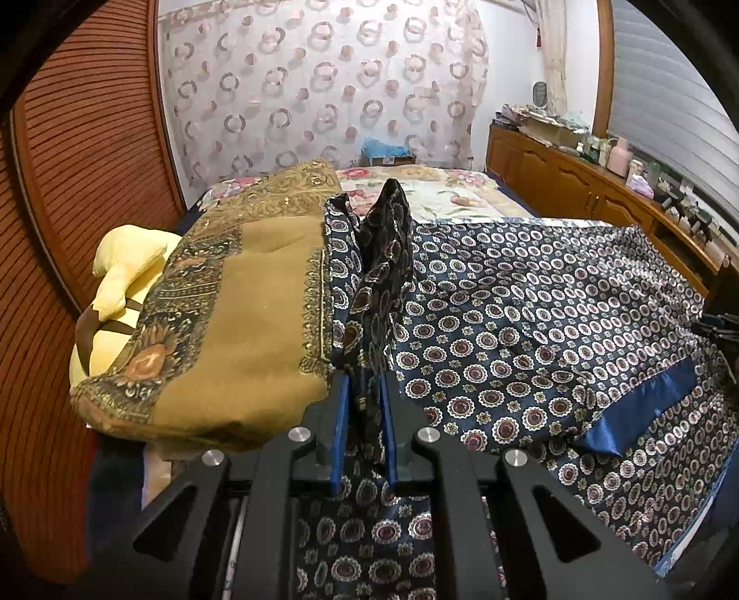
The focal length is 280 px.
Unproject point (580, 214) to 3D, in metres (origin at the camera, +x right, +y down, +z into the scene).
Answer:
(1.195, -0.514, 1.196)

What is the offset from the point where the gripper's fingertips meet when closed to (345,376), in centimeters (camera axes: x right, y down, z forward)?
(-0.8, -0.8, -2.3)

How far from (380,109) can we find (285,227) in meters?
1.928

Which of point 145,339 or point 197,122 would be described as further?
point 197,122

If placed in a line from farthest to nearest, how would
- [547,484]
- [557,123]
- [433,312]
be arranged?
[557,123], [433,312], [547,484]

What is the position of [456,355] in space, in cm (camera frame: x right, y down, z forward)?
(6.2, 3.4, 18.9)

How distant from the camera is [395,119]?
1.683 meters

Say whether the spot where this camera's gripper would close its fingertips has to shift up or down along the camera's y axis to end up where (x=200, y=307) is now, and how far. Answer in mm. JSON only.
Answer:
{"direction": "up", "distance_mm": 34}

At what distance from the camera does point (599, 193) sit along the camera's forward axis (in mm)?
1015

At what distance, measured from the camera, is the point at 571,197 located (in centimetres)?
123.3

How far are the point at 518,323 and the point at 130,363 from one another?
0.899 ft

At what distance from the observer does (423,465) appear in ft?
0.222

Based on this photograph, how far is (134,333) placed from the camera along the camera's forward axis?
0.138 meters

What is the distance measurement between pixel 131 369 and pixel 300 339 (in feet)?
0.331

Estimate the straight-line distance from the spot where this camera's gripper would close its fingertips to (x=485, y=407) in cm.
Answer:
8.2

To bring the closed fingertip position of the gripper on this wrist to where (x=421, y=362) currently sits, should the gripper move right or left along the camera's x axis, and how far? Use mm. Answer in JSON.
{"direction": "right", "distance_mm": 37}

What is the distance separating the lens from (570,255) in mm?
272

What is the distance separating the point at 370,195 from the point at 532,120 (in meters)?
1.339

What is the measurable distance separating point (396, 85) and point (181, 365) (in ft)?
6.918

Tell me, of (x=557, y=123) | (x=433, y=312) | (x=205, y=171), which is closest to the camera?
(x=433, y=312)

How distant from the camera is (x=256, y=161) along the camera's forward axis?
1.702m

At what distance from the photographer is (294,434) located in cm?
7.4

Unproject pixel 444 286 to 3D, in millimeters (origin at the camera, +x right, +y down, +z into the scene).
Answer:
(68, -17, 242)

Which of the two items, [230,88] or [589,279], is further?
[230,88]

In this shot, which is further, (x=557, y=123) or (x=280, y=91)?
(x=280, y=91)

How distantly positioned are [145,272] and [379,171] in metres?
1.178

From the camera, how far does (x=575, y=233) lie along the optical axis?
31.6 cm
